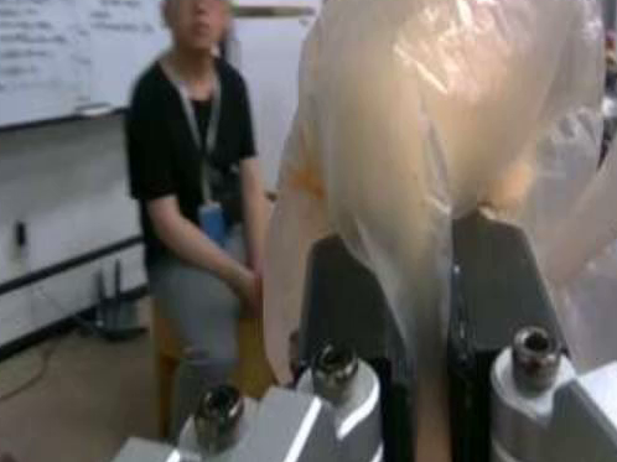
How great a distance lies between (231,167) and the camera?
1.966 meters

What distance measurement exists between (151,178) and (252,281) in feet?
1.220

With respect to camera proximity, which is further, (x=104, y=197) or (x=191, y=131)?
(x=104, y=197)

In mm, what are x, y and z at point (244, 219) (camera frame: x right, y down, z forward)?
(-203, -29, 1994)

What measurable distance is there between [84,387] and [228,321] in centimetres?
84.4

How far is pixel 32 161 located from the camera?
248.4cm

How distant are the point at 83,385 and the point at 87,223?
0.591m

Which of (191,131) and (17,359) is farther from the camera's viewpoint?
(17,359)

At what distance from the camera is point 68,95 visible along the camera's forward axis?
7.752ft

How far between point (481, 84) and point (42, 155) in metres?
2.632

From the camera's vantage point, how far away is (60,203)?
2.605 metres

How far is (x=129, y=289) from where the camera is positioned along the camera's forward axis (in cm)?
287.0

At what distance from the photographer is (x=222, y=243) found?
1906 millimetres

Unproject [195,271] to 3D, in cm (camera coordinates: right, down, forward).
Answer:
(-33.2, 8.9, 183.4)

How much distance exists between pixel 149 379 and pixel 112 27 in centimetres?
105.5

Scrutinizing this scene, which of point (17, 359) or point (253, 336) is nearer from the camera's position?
point (253, 336)

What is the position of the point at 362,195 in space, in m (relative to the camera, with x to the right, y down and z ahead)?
(0.011, -0.006, 0.123)

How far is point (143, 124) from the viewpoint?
1.788 metres

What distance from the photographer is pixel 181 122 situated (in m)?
1.818

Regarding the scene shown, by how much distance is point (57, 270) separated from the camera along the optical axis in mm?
2609

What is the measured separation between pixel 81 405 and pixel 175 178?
822 mm
